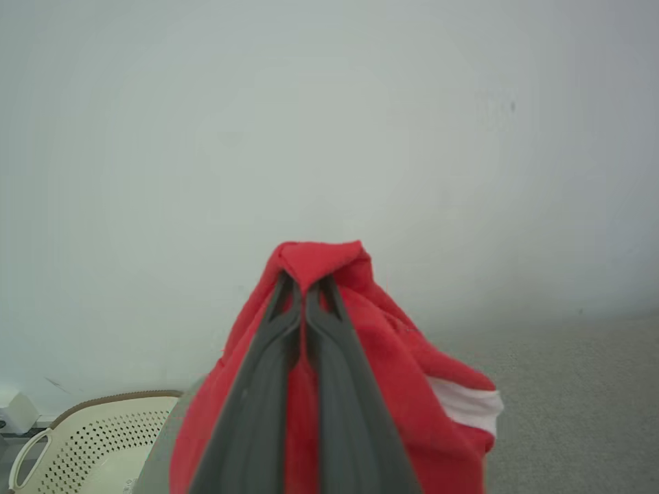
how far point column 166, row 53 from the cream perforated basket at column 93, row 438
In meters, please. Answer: 0.642 metres.
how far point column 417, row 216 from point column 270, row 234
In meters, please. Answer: 0.196 metres.
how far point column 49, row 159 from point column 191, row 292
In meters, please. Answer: 0.265 metres.
